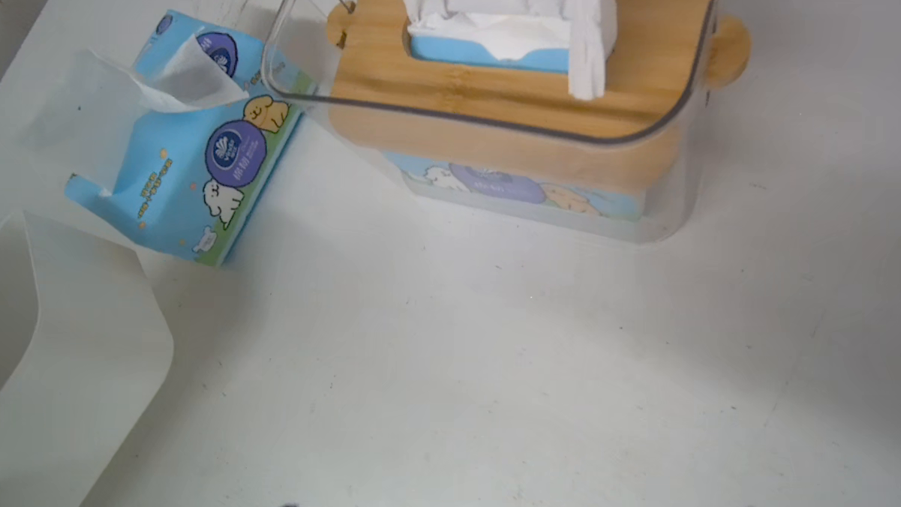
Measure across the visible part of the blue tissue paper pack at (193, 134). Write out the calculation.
Physical span ≈ 13.2 cm
Endpoints: (135, 241), (248, 36)
Span in pixels = √((248 - 135)² + (241 - 36)²) = 234 px
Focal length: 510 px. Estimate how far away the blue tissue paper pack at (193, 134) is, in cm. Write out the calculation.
Distance from the camera = focal length × physical span / span in pixels = 510 × 13.2 / 234 = 28.8 cm
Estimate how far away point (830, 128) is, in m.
0.241
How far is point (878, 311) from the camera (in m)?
0.214
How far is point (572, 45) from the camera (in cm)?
17.7
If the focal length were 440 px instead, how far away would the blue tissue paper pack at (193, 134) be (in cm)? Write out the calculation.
Distance from the camera = focal length × physical span / span in pixels = 440 × 13.2 / 234 = 24.8 cm
